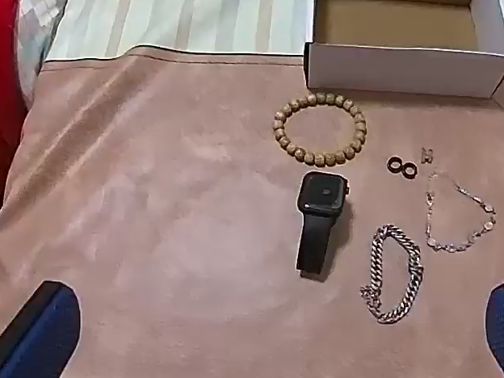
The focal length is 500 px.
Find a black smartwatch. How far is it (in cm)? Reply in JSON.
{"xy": [323, 191], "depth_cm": 36.6}
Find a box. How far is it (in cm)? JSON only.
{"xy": [395, 20], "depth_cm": 48.7}
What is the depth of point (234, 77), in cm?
46.5
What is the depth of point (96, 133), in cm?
44.0
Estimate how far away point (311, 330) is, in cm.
36.2
